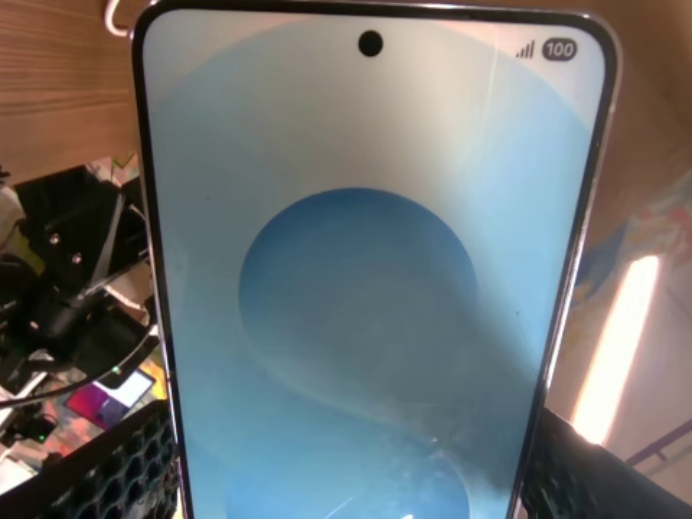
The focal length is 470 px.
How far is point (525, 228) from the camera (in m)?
0.07
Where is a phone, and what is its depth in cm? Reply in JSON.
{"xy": [374, 134], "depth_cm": 7.0}
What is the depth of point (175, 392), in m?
0.09
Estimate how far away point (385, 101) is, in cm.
6.8
